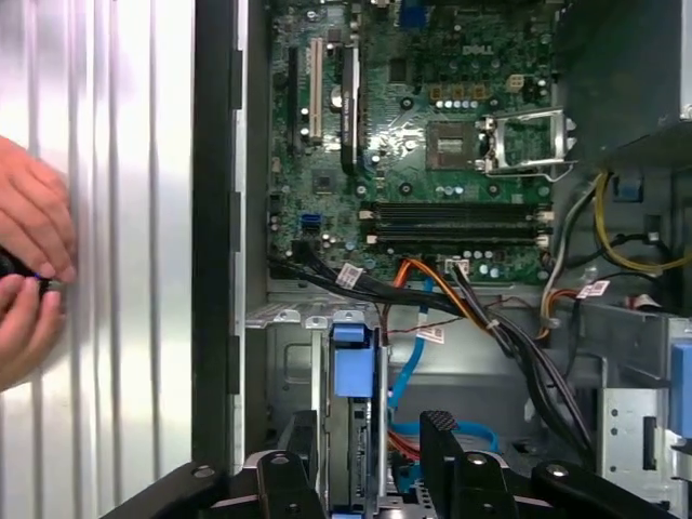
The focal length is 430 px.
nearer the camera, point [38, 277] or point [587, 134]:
Point [587, 134].
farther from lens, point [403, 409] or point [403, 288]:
Point [403, 409].
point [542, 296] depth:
37.3 cm.
